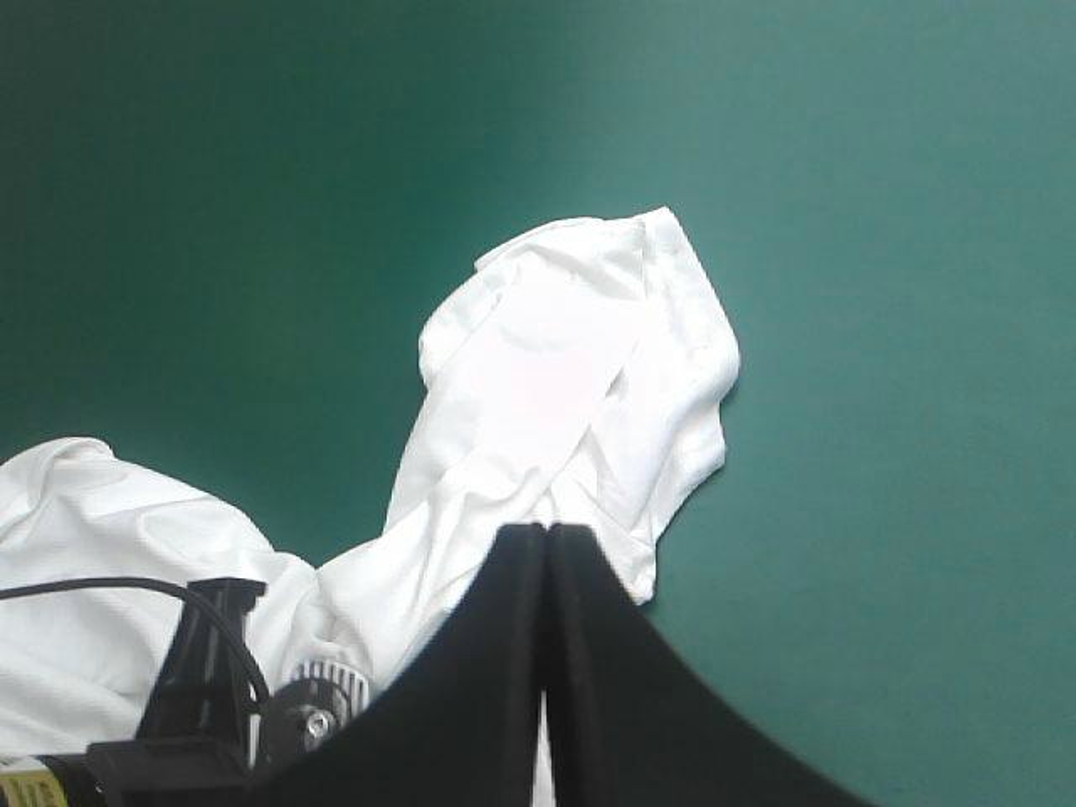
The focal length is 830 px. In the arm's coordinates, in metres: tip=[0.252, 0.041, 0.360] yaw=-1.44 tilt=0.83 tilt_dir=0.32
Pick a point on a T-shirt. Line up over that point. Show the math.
T-shirt: pixel (555, 387)
Going straight down, the gripper lands at: (658, 708)
Error right in the picture ≈ -0.045 m
Error up in the picture ≈ 0.154 m
Picture right, in the arm's axes = (cos(yaw), sin(yaw)) = (cos(-1.44), sin(-1.44)) = (0.130, -0.991)
Picture up, in the arm's axes = (-sin(yaw), cos(yaw)) = (0.991, 0.130)
Move = error right × picture right + error up × picture up = -0.045 × (0.130, -0.991) + 0.154 × (0.991, 0.130) = (0.147, 0.065) m
Target = tip + move = (0.252, 0.041) + (0.147, 0.065) = (0.399, 0.106) m
Distance to move = √(0.147² + 0.065²) = 0.161 m
Already lined up (within 0.02 m)? 0.161 ≥ 0.02, so no
